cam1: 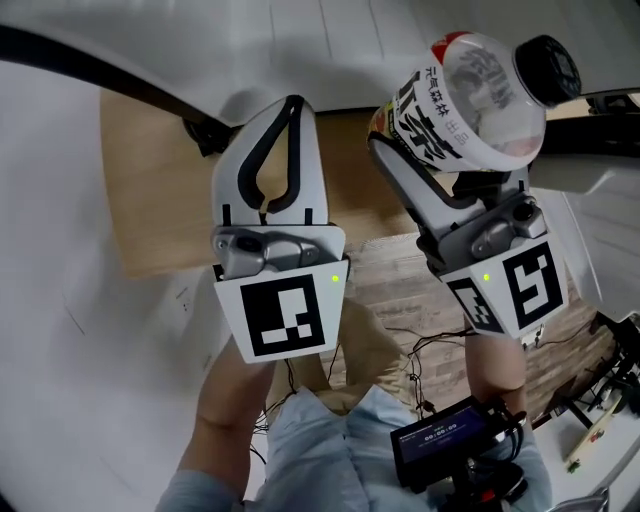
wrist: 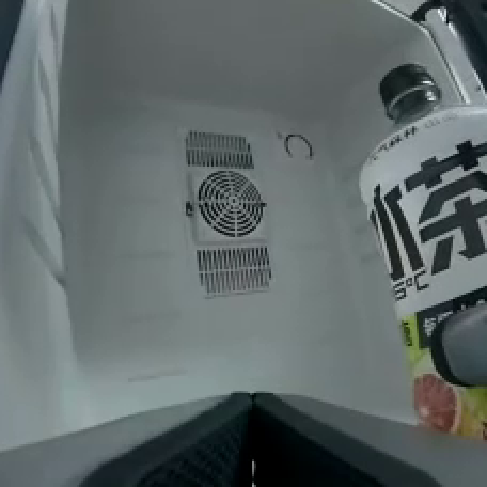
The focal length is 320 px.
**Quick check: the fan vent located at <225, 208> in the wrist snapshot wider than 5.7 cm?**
yep

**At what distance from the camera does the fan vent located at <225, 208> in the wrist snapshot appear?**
36.3 cm

